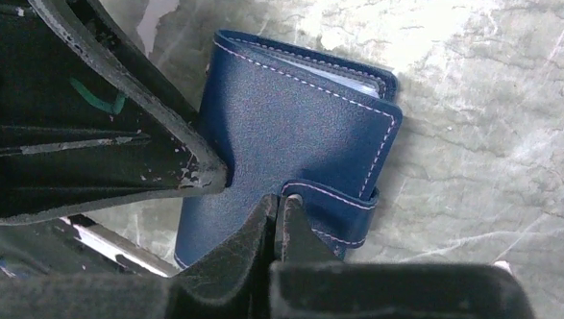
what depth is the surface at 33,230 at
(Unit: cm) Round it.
27

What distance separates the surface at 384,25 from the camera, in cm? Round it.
15

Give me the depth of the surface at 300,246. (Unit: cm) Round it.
9

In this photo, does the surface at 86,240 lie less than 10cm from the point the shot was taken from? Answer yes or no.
No.

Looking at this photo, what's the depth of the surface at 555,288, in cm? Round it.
14

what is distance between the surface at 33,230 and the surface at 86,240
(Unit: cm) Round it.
5

